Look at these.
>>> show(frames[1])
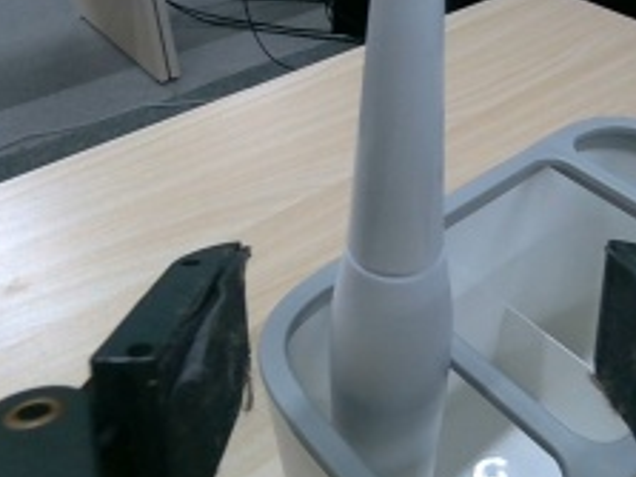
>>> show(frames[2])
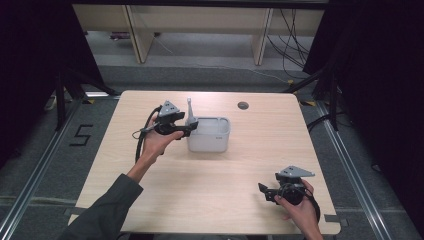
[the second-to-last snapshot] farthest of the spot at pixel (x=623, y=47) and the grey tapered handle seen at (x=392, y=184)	the spot at pixel (x=623, y=47)
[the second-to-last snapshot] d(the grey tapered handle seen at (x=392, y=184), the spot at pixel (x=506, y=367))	17.2 centimetres
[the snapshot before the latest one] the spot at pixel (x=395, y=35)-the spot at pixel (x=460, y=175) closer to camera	the spot at pixel (x=395, y=35)
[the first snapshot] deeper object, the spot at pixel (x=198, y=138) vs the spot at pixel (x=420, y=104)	the spot at pixel (x=198, y=138)
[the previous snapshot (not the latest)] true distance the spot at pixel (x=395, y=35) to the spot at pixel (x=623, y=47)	46.1 centimetres
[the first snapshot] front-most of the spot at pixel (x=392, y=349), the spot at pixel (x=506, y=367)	the spot at pixel (x=392, y=349)
